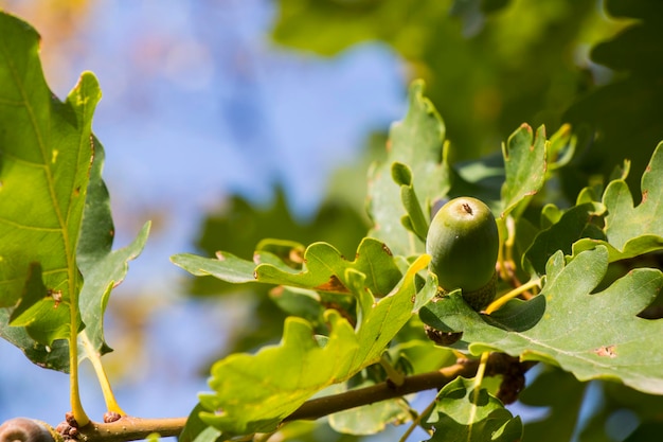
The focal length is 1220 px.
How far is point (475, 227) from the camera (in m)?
0.256
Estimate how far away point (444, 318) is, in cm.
25.4
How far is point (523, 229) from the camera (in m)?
0.304
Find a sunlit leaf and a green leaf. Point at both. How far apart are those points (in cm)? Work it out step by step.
Sunlit leaf: at (306, 360), depth: about 23.2 cm
Green leaf: at (100, 261), depth: about 30.4 cm
Difference in the image plane: about 5.5 cm
Depth difference = 30.4 - 23.2 = 7.2 cm
Straight-line distance = sqrt(difference in the image plane^2 + depth difference^2) = sqrt(5.5^2 + 7.2^2) = 9.1 cm
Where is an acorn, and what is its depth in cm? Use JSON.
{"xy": [465, 250], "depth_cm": 25.7}
